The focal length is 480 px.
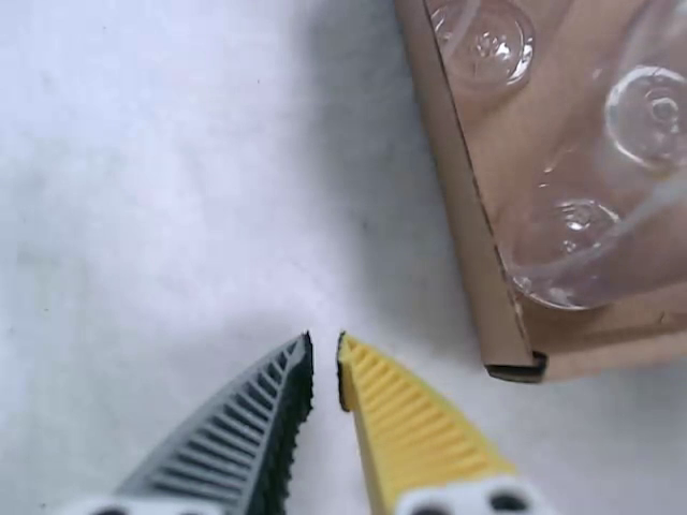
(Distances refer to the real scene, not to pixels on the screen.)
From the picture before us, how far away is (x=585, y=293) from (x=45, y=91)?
0.21 metres

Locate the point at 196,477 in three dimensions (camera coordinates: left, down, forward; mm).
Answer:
(26, 39, 86)

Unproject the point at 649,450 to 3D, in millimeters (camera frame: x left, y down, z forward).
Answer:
(-95, 60, 151)

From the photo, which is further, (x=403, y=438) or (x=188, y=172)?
(x=188, y=172)

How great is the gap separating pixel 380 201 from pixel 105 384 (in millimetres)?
110

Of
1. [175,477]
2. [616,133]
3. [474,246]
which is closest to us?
[175,477]

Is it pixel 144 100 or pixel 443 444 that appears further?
pixel 144 100

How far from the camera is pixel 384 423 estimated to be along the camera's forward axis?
9.9 cm

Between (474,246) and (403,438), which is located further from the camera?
(474,246)

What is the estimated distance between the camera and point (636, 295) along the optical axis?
0.16 meters

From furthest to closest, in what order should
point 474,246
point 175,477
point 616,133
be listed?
point 616,133
point 474,246
point 175,477

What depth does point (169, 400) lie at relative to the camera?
0.16 meters

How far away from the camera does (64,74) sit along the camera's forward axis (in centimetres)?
18.6

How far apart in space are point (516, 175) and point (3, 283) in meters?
0.18

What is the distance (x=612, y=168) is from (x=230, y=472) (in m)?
0.15

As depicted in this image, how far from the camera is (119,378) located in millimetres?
160

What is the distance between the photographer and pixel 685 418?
15.2 cm

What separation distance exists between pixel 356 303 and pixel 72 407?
9.9 cm

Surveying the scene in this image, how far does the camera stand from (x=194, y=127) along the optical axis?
0.585 feet

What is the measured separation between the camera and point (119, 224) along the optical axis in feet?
0.56

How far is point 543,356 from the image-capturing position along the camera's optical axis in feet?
0.38

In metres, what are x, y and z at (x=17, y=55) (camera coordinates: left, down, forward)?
(0.128, -0.080, 0.189)
